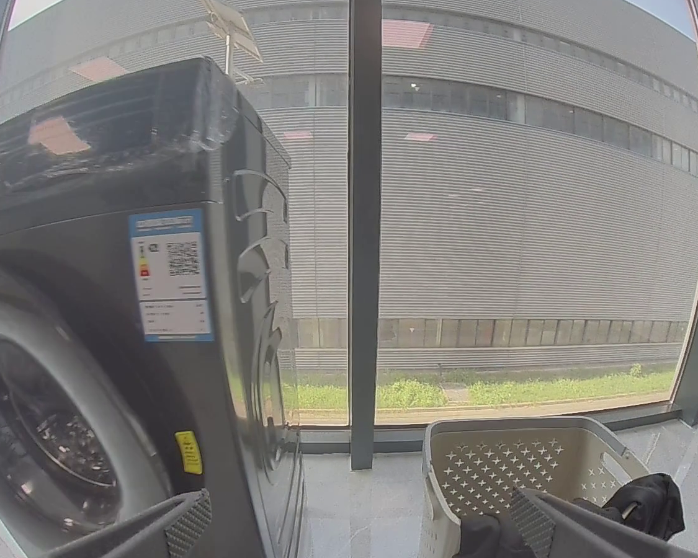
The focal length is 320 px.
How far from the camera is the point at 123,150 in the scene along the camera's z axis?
220mm

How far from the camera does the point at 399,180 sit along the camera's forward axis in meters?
0.883

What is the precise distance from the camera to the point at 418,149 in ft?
2.838

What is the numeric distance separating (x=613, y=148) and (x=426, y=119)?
0.655 meters

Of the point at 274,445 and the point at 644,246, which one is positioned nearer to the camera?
the point at 274,445

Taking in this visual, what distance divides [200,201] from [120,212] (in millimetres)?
72

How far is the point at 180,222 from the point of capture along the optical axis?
23.9cm

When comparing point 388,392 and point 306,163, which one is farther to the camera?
point 388,392

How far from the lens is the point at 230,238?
0.280m

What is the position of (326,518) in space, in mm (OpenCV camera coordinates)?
(-61, 596, 667)

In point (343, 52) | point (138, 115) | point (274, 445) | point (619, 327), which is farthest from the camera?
point (619, 327)

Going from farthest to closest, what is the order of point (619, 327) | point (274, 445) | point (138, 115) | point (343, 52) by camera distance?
point (619, 327)
point (343, 52)
point (274, 445)
point (138, 115)

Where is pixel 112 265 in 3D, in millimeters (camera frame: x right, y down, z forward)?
(-202, -18, 242)

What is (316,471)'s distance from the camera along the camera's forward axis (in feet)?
2.780

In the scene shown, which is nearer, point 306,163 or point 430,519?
point 430,519

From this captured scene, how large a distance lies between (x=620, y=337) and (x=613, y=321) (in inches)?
3.39

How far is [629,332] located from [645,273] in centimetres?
23.3

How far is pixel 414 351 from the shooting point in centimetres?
95.8

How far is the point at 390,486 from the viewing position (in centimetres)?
78.3

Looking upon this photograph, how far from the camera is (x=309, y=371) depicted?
0.942 meters

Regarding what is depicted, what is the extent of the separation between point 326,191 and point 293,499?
74.0cm

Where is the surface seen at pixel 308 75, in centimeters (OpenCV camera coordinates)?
(-11.1, -56.3, 82.4)

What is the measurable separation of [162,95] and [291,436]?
54.2 centimetres
